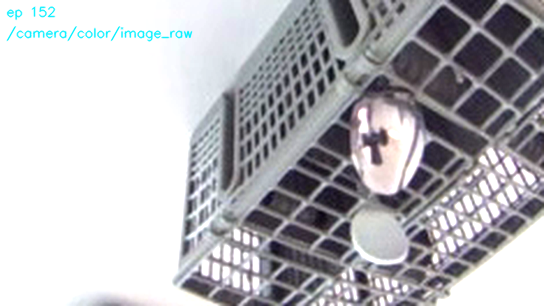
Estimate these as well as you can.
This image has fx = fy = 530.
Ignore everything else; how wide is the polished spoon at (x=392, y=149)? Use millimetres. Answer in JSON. {"value_mm": 28}
